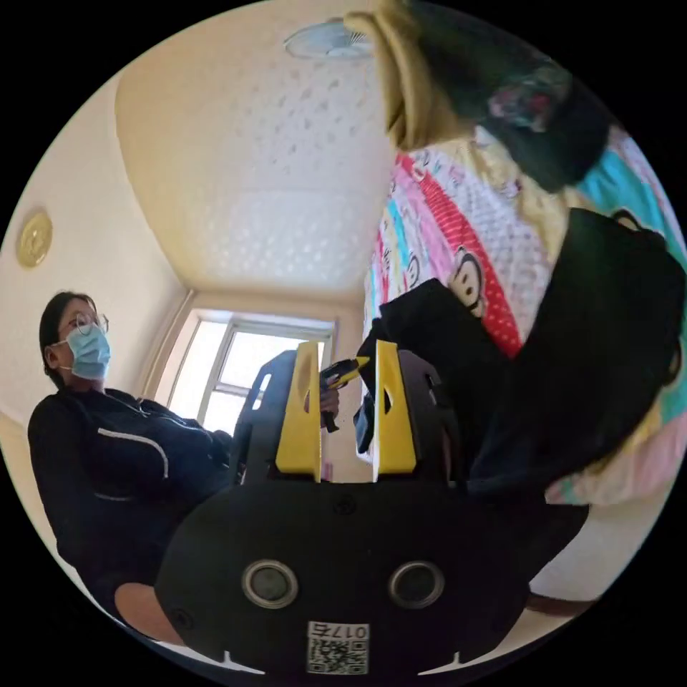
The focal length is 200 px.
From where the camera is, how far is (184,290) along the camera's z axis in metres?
2.399

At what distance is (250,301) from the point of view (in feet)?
8.126

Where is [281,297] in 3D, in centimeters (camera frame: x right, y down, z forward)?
(-81.1, -69.5, 252.7)

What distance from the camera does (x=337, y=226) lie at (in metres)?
1.648

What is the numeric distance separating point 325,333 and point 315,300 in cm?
44.9

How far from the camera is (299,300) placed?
8.291ft

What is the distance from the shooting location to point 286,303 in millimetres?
2504

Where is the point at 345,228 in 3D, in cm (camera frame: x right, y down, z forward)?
(2.2, -112.4, 166.7)

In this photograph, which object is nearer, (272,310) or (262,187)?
(262,187)

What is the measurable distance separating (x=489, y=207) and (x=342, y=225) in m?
1.594

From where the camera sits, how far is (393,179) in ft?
3.764

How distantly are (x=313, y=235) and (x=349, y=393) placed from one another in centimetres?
163.4

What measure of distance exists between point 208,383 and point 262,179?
7.639ft

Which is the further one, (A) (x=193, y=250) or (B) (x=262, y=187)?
(A) (x=193, y=250)

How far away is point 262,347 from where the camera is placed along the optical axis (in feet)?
8.177

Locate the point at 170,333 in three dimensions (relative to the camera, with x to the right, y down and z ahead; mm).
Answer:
(-2383, -233, 2164)

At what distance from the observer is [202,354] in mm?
2394

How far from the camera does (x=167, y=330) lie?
217.8cm

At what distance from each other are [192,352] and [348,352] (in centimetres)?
221.5

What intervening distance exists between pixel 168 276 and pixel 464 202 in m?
3.212

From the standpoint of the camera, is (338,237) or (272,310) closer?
(338,237)
